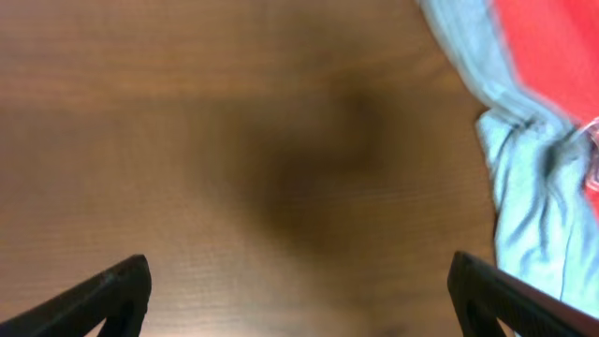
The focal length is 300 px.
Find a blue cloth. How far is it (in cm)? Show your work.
Location: (535, 146)
Edge pixels: (487, 165), (585, 137)
Apparent span = sqrt((585 - 487)**2 + (165 - 137)**2) = 102 px
Physical span ~ 7.6 cm
Distance = focal length * physical span / apparent span = 300 * 7.6 / 102 = 22.4 cm
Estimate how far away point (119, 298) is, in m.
0.080
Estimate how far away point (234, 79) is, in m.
0.243
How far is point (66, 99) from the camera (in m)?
0.227
